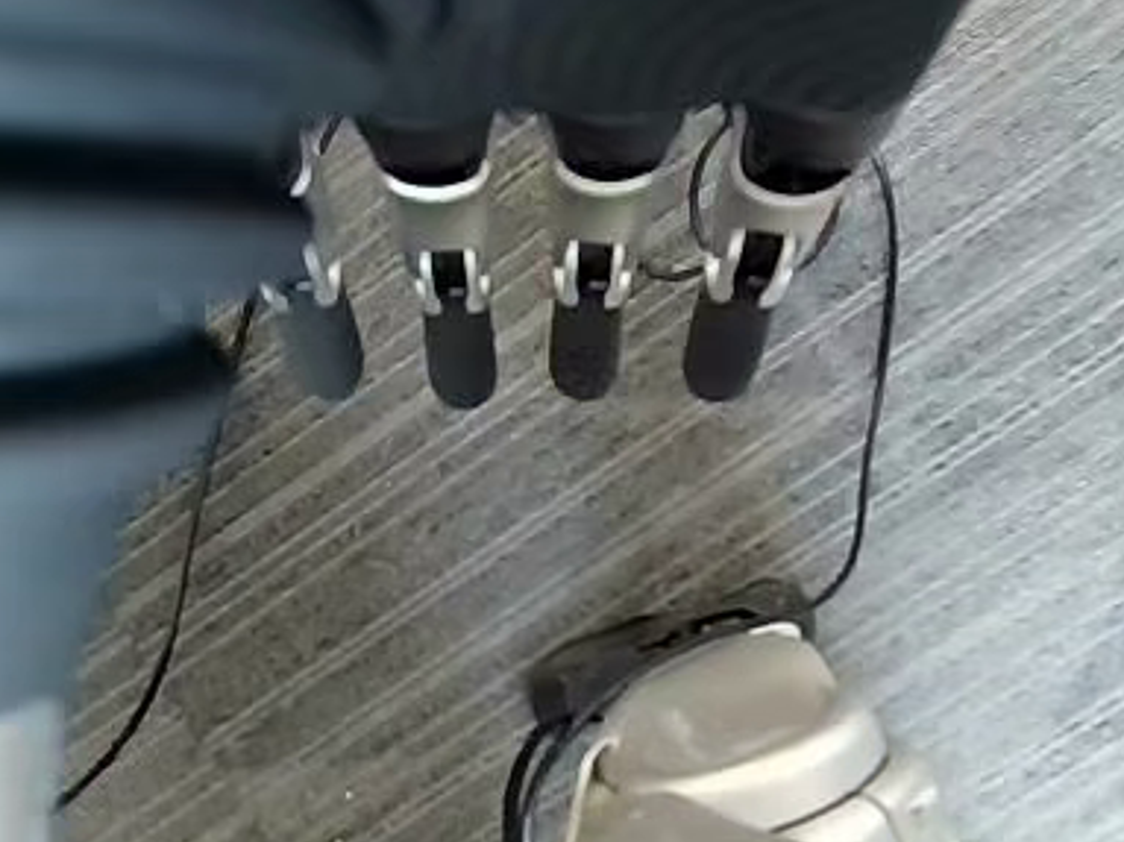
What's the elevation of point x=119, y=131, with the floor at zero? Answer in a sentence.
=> Measured up from the floor, point x=119, y=131 is at 49.1cm.
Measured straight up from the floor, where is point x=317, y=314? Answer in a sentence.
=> Relative to the floor, the height of point x=317, y=314 is 39.2cm.
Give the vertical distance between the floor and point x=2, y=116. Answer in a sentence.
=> Measured up from the floor, point x=2, y=116 is at 49.5cm.
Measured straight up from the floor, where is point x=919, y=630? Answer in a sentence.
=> Relative to the floor, the height of point x=919, y=630 is 0.0cm.
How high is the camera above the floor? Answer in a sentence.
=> The lens's height over the floor is 54.6cm.
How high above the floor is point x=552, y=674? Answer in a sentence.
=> Measured up from the floor, point x=552, y=674 is at 0.0cm.
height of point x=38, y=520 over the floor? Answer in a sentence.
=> Measured up from the floor, point x=38, y=520 is at 48.6cm.
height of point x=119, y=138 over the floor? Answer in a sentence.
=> Point x=119, y=138 is 49.1cm above the floor.
